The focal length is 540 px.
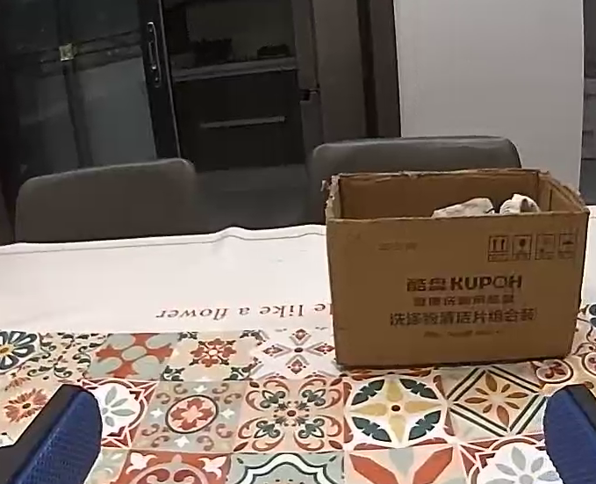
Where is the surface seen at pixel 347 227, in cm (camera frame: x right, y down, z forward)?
(4.1, -1.2, 45.3)

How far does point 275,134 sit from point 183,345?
10.260ft

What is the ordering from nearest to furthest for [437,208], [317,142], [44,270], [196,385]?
[196,385], [437,208], [44,270], [317,142]

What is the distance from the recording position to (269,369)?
0.529 metres

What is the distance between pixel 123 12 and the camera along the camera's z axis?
1627mm

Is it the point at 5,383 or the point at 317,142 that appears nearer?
the point at 5,383

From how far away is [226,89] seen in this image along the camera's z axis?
11.565ft

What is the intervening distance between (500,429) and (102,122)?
1733mm

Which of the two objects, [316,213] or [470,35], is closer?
[316,213]

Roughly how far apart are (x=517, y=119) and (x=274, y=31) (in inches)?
98.71

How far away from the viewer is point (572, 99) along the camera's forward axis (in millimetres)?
1494

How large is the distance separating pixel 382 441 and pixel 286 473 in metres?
0.083

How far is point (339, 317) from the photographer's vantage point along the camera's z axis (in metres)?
0.486

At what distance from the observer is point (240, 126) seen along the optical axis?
3.606 m

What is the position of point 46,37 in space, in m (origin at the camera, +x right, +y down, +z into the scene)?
(-0.902, -0.723, 1.681)

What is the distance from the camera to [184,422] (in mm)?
464

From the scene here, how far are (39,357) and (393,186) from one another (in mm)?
454

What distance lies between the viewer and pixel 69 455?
9.6 cm

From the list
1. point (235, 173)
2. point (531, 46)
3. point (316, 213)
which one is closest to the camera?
point (316, 213)

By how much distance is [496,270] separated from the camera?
1.468 ft

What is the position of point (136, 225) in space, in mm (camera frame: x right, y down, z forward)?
(-284, -29, 920)

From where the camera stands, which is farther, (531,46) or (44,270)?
(531,46)

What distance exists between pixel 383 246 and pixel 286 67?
3.124 metres
